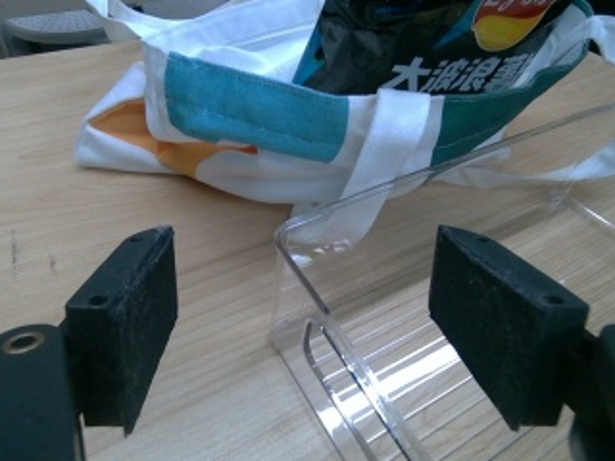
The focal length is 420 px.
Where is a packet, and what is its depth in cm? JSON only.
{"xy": [452, 47], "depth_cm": 20.0}
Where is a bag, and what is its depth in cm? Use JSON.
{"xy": [202, 116], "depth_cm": 20.2}
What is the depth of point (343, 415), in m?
0.197
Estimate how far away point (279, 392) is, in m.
0.204
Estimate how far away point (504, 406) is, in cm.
7.6
